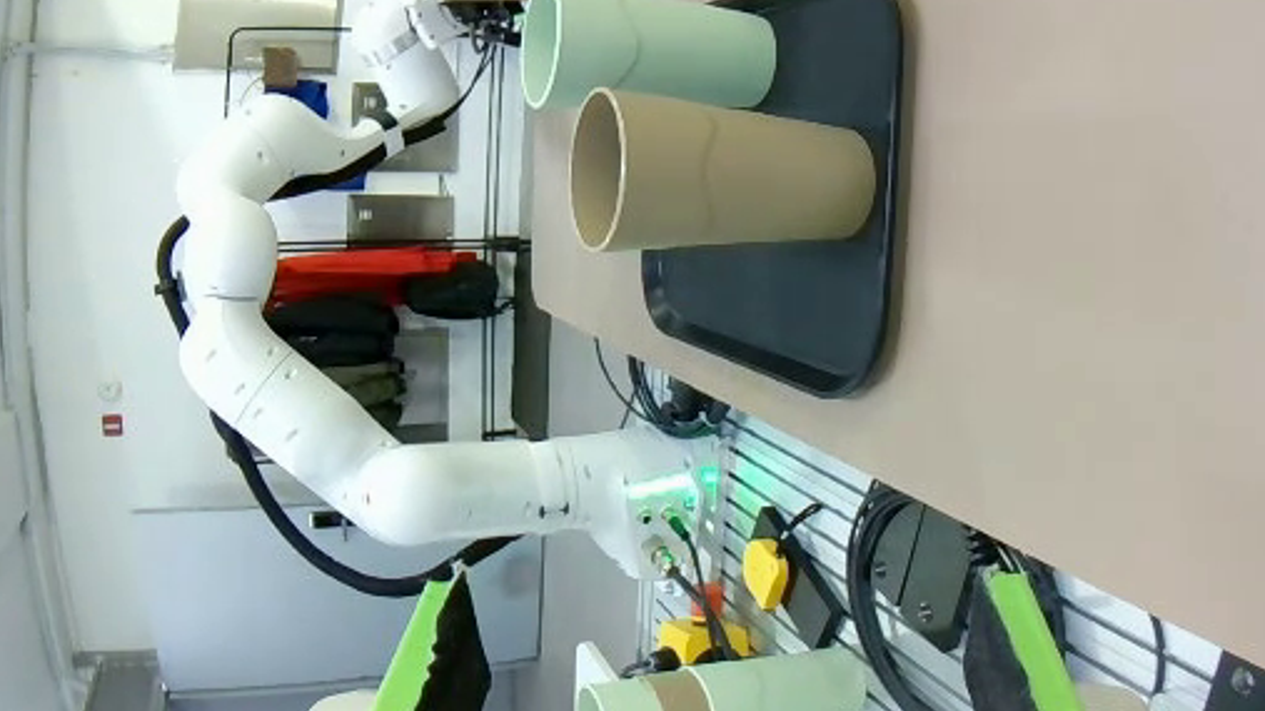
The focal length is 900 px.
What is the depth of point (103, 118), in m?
3.575
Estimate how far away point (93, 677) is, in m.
3.822
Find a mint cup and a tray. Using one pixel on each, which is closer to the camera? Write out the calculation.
Mint cup: pixel (649, 51), depth ≈ 54.1 cm
Tray: pixel (772, 303), depth ≈ 61.0 cm
Comparison: 54.1 < 61.0
Closer: mint cup
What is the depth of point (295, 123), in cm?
99.8
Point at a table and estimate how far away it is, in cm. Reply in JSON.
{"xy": [1196, 98], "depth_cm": 31.2}
